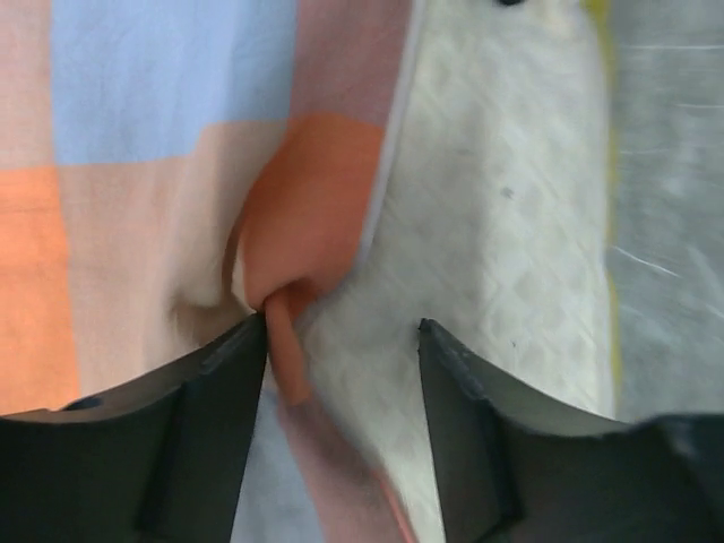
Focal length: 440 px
By my estimate, the point at (241, 17) is 12.8 centimetres from the camera.
Relative to the camera, the point at (708, 371) sits at a depth of 20.7 centimetres.
From the camera's viewpoint, the farther of the point at (268, 472) and the point at (621, 391) is the point at (621, 391).
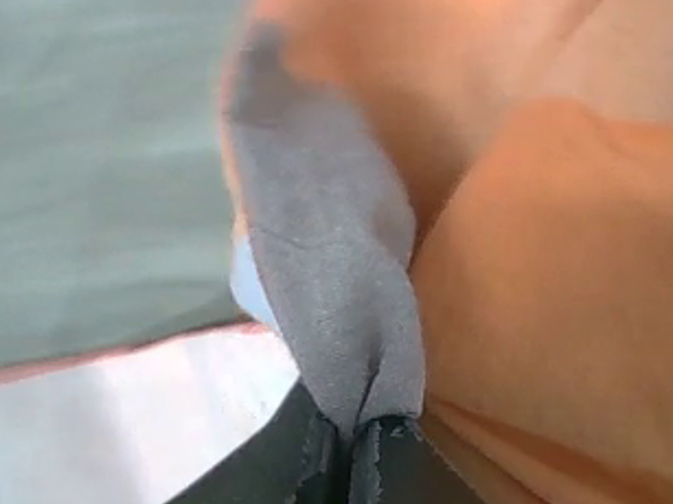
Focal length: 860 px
By my estimate, the point at (544, 404) is 15.5 centimetres from the camera.
Relative to the camera, the point at (461, 145) sits at a depth of 16.2 centimetres.
From the camera's viewpoint, the farther of the point at (191, 31) and the point at (564, 226) is the point at (191, 31).
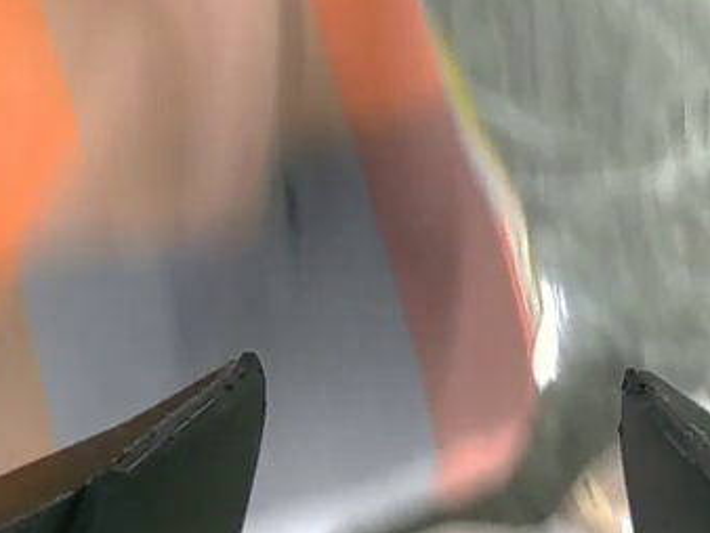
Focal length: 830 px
By my estimate, the point at (612, 101) is 30.4 centimetres from the camera.
Relative to the camera, the point at (658, 11) sits at a depth of 30.2 centimetres.
From the camera's viewpoint, the farther of the point at (408, 458) and the point at (557, 124) is the point at (557, 124).
